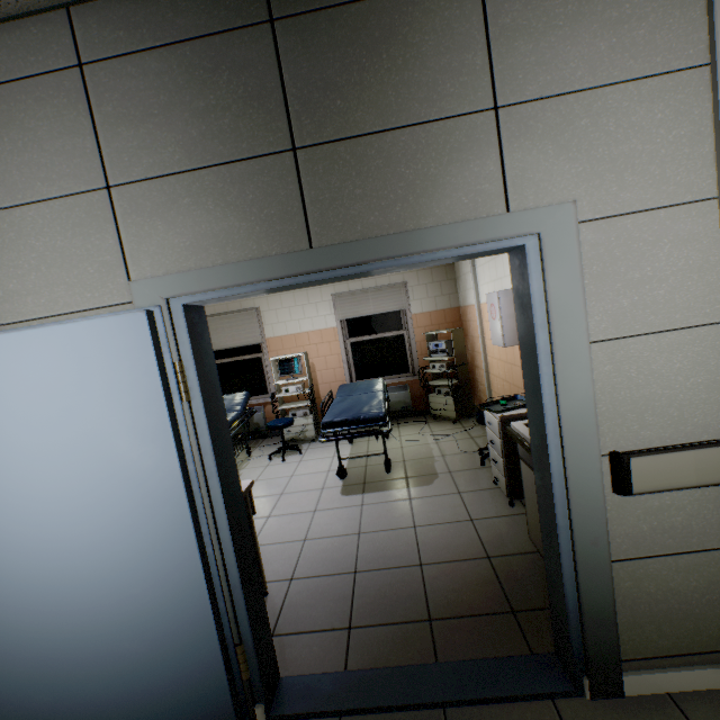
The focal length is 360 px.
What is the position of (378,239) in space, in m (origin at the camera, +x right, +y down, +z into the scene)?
(0.08, -0.49, 1.47)

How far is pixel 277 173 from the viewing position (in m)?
1.49

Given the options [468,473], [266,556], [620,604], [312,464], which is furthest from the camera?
[312,464]

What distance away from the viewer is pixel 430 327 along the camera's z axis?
21.2 ft

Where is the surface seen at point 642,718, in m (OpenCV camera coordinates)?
(1.21, 1.53, 1.54)

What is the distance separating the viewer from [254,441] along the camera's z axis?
6.71 metres

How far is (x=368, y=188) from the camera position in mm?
1474

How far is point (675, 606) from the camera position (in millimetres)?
1598

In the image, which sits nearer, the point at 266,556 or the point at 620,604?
the point at 620,604

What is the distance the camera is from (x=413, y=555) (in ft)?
9.27

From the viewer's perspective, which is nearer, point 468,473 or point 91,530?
point 91,530

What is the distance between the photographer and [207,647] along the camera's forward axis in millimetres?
1636

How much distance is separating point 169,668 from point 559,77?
300 centimetres

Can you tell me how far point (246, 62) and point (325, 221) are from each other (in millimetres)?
693

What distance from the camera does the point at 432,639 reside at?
2072mm

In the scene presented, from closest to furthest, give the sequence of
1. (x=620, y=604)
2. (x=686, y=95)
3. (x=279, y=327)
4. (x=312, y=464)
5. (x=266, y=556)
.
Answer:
1. (x=686, y=95)
2. (x=620, y=604)
3. (x=266, y=556)
4. (x=312, y=464)
5. (x=279, y=327)

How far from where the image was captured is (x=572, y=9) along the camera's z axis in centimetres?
136

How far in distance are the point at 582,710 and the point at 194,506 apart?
1.96 meters

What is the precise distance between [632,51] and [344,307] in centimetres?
523

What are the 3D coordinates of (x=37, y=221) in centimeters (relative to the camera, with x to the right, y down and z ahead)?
(-140, -60, 157)

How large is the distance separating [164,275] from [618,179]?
6.18ft

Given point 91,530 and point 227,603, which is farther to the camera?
point 227,603

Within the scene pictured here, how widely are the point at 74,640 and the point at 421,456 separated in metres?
3.76
